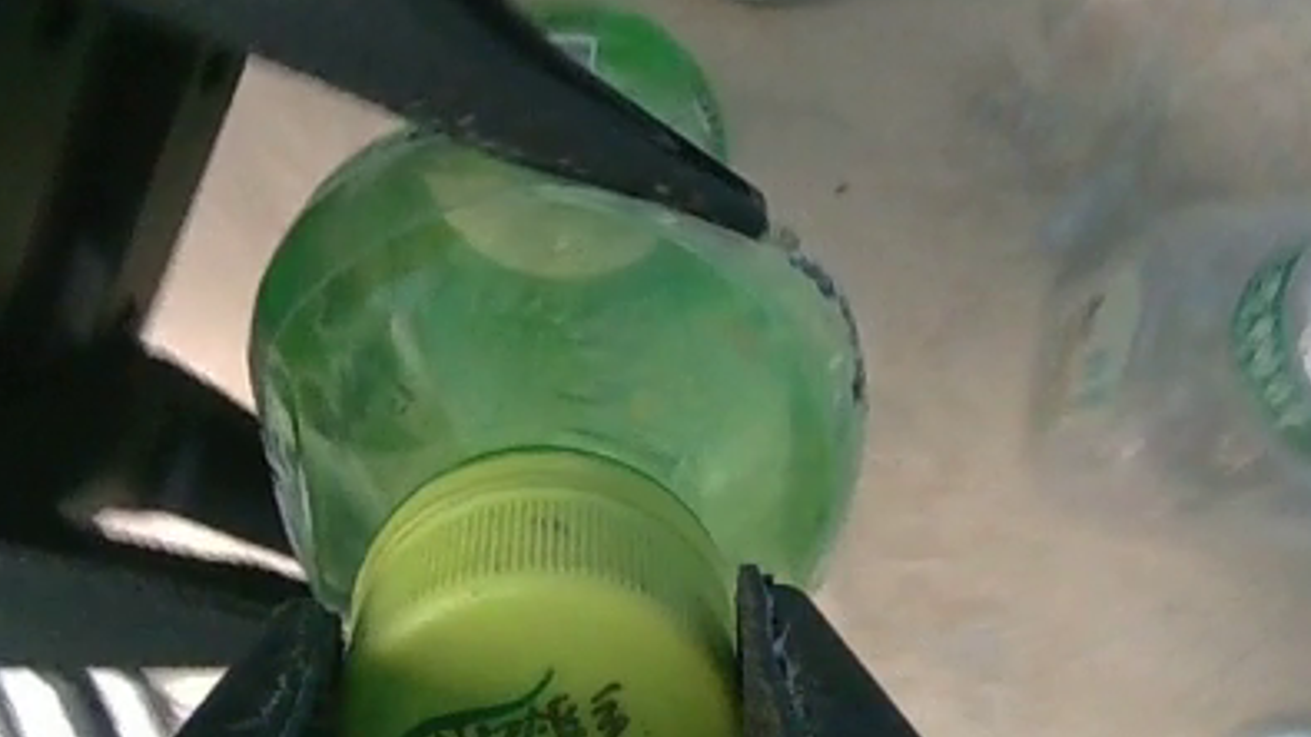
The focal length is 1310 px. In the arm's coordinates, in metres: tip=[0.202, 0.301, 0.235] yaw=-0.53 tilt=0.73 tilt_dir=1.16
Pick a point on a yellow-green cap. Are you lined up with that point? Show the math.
Yellow-green cap: pixel (542, 675)
Spot straight below the gripper: (655, 576)
Error right in the image ≈ 0.002 m
Error up in the image ≈ 0.001 m
Image right, in the arm's axes = (cos(yaw), sin(yaw)) = (cos(-0.53), sin(-0.53)) = (0.863, -0.506)
Image up, in the arm's axes = (-sin(yaw), cos(yaw)) = (0.506, 0.863)
Move = error right × image right + error up × image up = 0.002 × (0.863, -0.506) + 0.001 × (0.506, 0.863) = (0.002, 0.000) m
New position = tip + move = (0.202, 0.301) + (0.002, 0.000) = (0.204, 0.301) m
Length of the move = √(0.002² + 0.000²) = 0.002 m
Lined up (within 0.02 m)? 0.002 < 0.02, so yes
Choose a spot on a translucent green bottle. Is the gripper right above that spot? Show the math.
Translucent green bottle: pixel (559, 400)
Spot straight below the gripper: (655, 576)
Error right in the image ≈ 0.000 m
Error up in the image ≈ 0.022 m
Image right, in the arm's axes = (cos(yaw), sin(yaw)) = (cos(-0.53), sin(-0.53)) = (0.863, -0.506)
Image up, in the arm's axes = (-sin(yaw), cos(yaw)) = (0.506, 0.863)
Move = error right × image right + error up × image up = 0.000 × (0.863, -0.506) + 0.022 × (0.506, 0.863) = (0.011, 0.019) m
New position = tip + move = (0.202, 0.301) + (0.011, 0.019) = (0.213, 0.320) m
Length of the move = √(0.011² + 0.019²) = 0.022 m
Lined up (within 0.02 m)? 0.022 ≥ 0.02, so no
